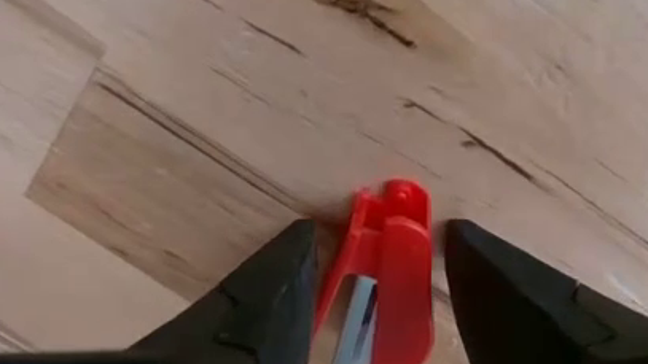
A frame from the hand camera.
(1) How far from the camera would you say the spot at pixel column 132, row 283 is?
Solution: 13.1 cm
(2) Calculate the distance from the spot at pixel column 464, row 58 to the small red stapler at pixel column 386, row 285.
Solution: 4.5 cm
(3) If I drew a straight line from the spot at pixel column 195, row 323 to the spot at pixel column 419, row 328, how long would it be?
Solution: 5.2 cm
(4) What's the length of the vector from the spot at pixel column 548, row 108 to the spot at pixel column 132, row 283?
Solution: 10.4 cm
(5) depth of the small red stapler at pixel column 386, row 285
Solution: 9.9 cm
(6) which one closer to camera, the spot at pixel column 464, row 58 or the spot at pixel column 195, row 323?
Solution: The spot at pixel column 195, row 323
(7) i need the depth for the spot at pixel column 548, row 108
Solution: 9.5 cm
